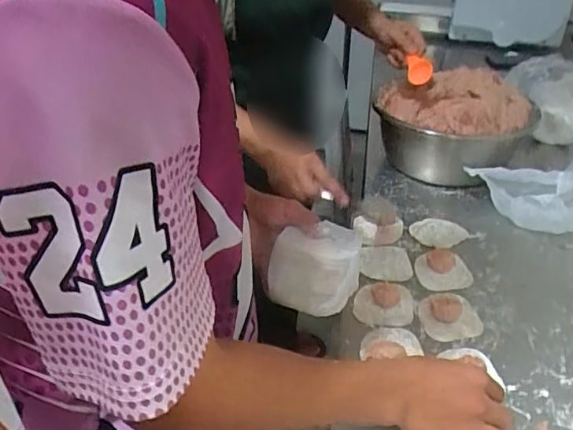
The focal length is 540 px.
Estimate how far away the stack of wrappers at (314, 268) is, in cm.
58.8
